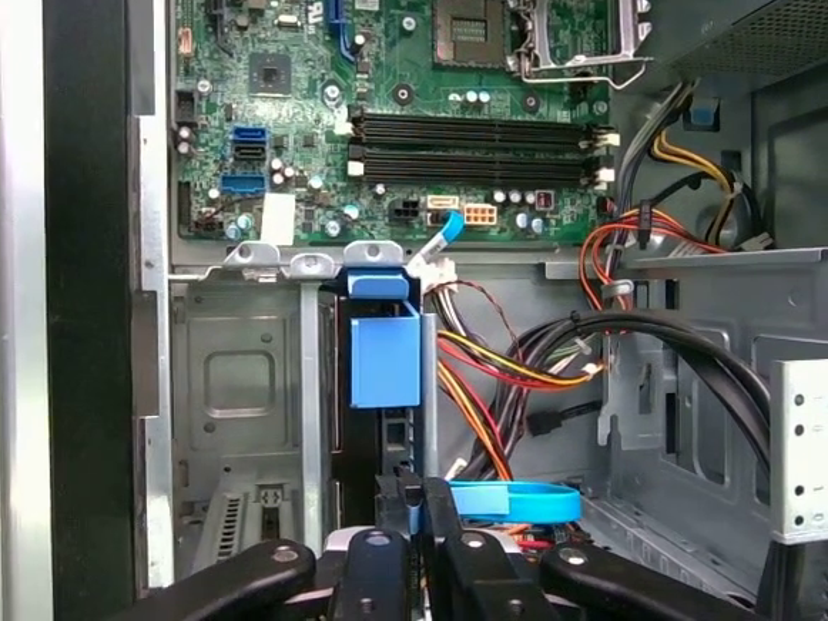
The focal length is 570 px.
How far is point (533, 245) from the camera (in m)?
0.332
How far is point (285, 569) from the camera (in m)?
0.097
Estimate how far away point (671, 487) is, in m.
0.286
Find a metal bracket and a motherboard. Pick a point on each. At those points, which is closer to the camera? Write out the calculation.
Metal bracket: at (532, 2), depth ≈ 31.7 cm
Motherboard: at (354, 104), depth ≈ 28.4 cm
Depths: 28.4 < 31.7
Closer to the camera: motherboard
